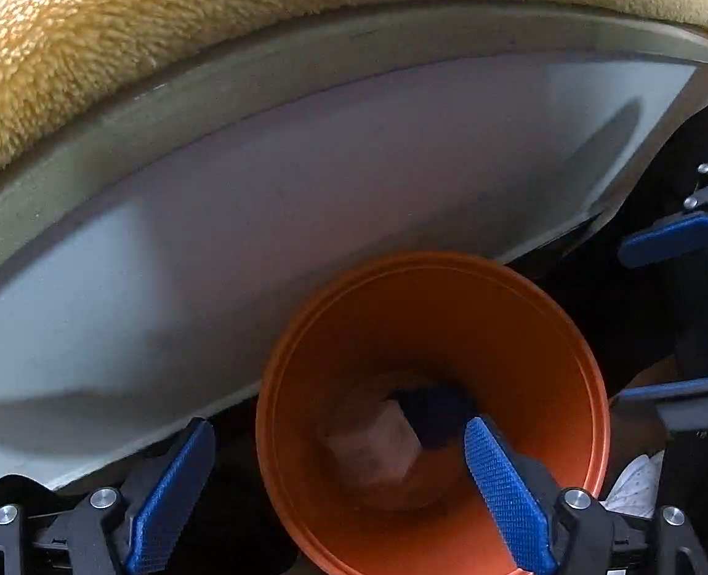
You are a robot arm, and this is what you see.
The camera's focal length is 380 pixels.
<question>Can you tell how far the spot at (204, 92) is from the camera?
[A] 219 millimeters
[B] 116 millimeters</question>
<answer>B</answer>
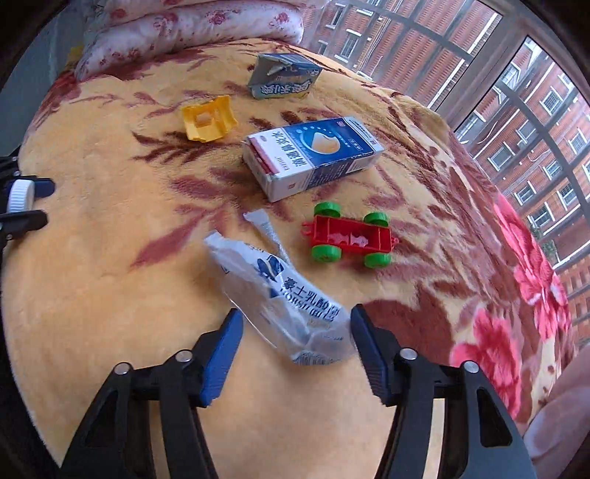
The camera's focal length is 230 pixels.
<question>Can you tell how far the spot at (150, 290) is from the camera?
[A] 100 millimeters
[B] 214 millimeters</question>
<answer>A</answer>
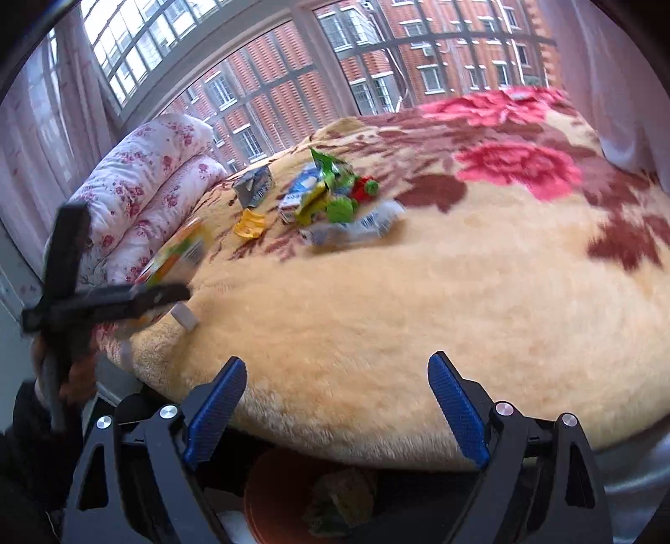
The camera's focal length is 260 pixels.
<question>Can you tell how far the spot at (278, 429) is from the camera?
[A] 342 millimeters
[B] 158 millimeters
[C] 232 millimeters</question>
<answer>B</answer>
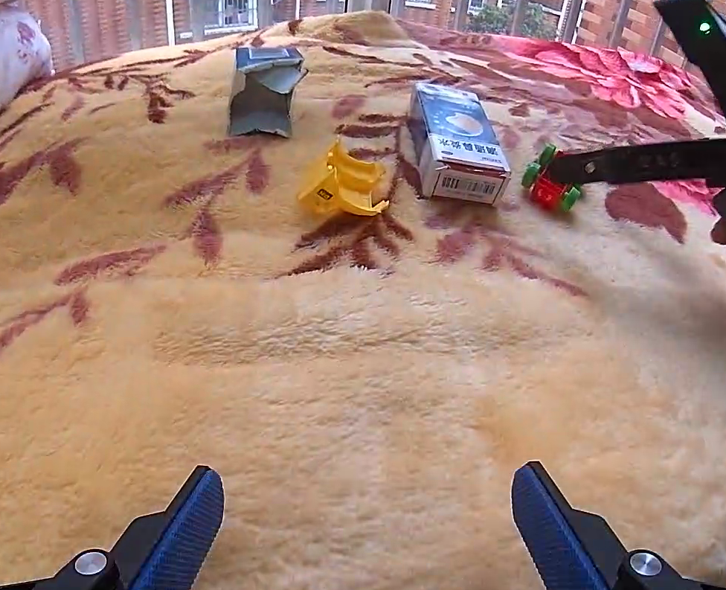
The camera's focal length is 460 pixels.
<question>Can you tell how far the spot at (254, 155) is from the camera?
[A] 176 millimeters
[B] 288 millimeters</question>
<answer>B</answer>
